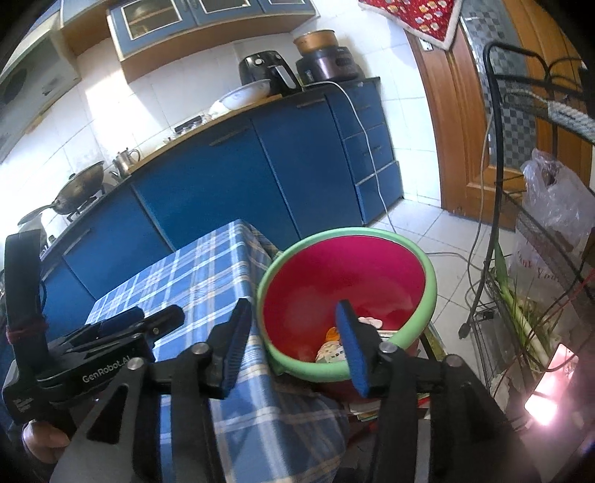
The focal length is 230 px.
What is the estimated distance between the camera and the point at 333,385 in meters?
0.270

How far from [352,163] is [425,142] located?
45.1 centimetres

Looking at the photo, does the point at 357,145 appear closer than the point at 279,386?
No

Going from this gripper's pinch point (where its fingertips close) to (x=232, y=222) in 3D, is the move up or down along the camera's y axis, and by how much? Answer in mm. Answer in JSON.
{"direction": "up", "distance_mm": 90}

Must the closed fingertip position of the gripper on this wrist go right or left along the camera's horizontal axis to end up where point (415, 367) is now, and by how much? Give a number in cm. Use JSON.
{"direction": "right", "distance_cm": 4.5}

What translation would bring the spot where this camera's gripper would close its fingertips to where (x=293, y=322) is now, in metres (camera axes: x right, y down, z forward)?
(-0.003, 0.099, 0.261)

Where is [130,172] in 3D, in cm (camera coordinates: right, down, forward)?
(-49.3, -22.1, 52.7)

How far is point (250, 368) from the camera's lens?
19.7 cm

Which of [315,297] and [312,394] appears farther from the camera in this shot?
[315,297]

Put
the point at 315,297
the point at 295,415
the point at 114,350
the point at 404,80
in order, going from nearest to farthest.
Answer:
the point at 114,350, the point at 295,415, the point at 315,297, the point at 404,80

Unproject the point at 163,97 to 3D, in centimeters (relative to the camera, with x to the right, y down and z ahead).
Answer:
(-70.3, -79.6, 87.5)

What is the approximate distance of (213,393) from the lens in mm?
63

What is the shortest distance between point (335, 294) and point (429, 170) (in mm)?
1073

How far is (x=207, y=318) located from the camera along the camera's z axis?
0.926 feet

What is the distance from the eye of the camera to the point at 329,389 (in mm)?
285

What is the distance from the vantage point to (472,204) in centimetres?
88.9

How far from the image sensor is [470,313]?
1.744ft

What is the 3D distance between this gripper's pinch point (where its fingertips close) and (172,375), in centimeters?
8.0

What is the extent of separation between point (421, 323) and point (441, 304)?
0.687 m

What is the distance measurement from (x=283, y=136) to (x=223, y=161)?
0.844 ft

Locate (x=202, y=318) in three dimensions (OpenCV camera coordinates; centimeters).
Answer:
(-12.7, 10.1, 28.5)

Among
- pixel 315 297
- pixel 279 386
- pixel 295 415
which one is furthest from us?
pixel 315 297

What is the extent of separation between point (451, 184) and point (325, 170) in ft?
2.184

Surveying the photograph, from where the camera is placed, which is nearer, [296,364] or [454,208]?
[296,364]

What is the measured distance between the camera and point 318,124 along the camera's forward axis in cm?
87.0

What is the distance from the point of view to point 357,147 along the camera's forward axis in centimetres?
102.6

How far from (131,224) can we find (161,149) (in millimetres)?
267
